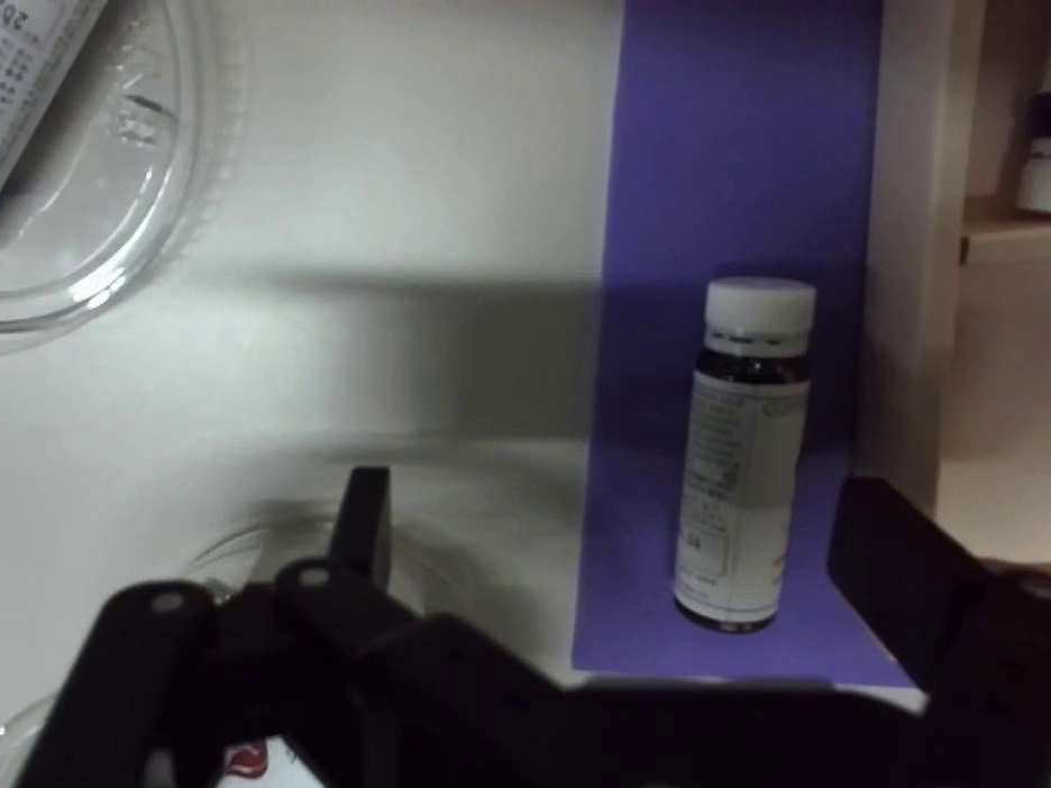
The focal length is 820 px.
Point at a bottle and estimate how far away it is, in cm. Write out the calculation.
Location: (742, 495)
Edges: (724, 629), (762, 279)
Span in pixels = sqrt((762 - 724)**2 + (629 - 279)**2) = 352 px
Real span ~ 7.8 cm
Distance = focal length * real span / span in pixels = 820 * 7.8 / 352 = 18.2 cm
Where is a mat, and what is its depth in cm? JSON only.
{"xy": [739, 135], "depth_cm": 17.7}
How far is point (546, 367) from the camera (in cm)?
19.4
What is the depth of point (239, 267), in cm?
18.9
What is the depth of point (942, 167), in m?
0.15
